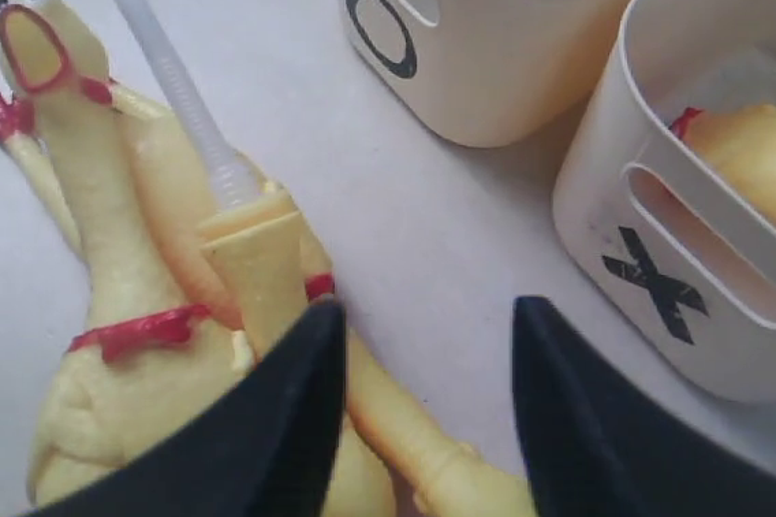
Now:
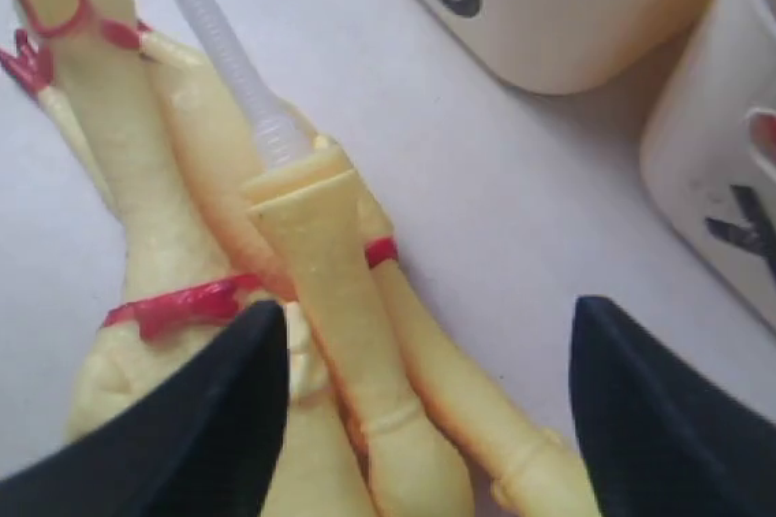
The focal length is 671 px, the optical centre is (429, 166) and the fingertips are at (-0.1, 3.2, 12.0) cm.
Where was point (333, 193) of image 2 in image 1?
[279, 232]
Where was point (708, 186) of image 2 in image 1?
[602, 229]
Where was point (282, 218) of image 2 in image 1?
[232, 253]
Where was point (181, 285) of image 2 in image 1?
[140, 313]
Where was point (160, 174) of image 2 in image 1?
[124, 215]
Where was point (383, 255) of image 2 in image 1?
[321, 289]
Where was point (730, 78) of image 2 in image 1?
[612, 138]
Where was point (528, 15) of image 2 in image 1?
[455, 79]
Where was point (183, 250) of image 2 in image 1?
[143, 283]
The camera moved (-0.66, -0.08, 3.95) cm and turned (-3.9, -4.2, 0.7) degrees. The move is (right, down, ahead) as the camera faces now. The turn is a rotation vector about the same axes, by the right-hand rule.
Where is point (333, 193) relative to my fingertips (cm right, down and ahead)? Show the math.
In image 1: (279, 232)
Lens distortion: small
With the camera's turn undone = (279, 232) rotated by (3.9, 4.2, -0.7) degrees = (331, 187)
Shift in y = 187 - 193 = -6 px, too small to triangulate
Depth: about 21.6 cm
Right of the camera = (x - centre x) * depth / focal length = (333 - 429) * 21.6 / 671 = -3.1 cm
Down from the camera = (y - centre y) * depth / focal length = (193 - 166) * 21.6 / 671 = 0.9 cm
From the fingertips = (right, down, depth) - fingertips = (-3.1, 0.9, 21.6) - (-0.1, 3.2, 12.0) = (-3.0, -2.3, 9.6) cm
If I closed now, would that point be between the fingertips? no
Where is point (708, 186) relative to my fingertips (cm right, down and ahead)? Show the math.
In image 1: (602, 229)
Lens distortion: small
With the camera's turn undone = (602, 229) rotated by (3.9, 4.2, -0.7) degrees = (655, 182)
Shift in x = 655 - 708 = -53 px
Pixels from centre = 655 - 429 = 226 px
Depth = (focal length * move right - pixels from centre * move ahead) / shift = (671 * (-0.66) - 226 * 3.95) / (-53) = (-442.86 - 892.7) / (-53) = -1335.56 / (-53) = 25.2 cm
Right of the camera = (x - centre x) * depth / focal length = (708 - 429) * 25.2 / 671 = 10.5 cm
Down from the camera = (y - centre y) * depth / focal length = (186 - 166) * 25.2 / 671 = 0.8 cm
From the fingertips = (right, down, depth) - fingertips = (10.5, 0.8, 25.2) - (-0.1, 3.2, 12.0) = (10.6, -2.4, 13.2) cm
If I closed now, would that point be between the fingertips? no
